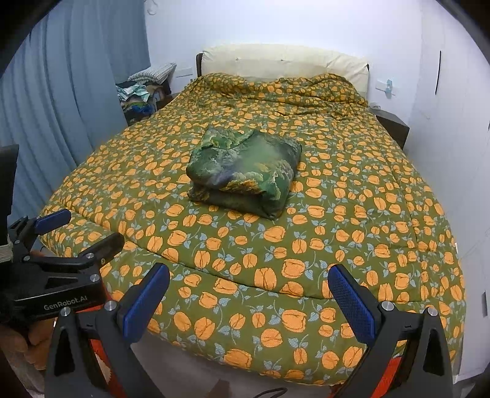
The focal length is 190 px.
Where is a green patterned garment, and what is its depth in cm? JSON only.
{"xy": [243, 171], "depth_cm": 44.3}
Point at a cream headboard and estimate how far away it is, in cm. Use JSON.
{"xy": [284, 65], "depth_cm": 131.8}
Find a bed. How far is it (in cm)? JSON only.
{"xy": [352, 214], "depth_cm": 48.5}
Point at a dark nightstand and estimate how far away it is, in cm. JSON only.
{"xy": [393, 127], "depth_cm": 121.1}
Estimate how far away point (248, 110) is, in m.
1.051
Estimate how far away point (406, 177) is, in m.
0.560
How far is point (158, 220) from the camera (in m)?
0.489
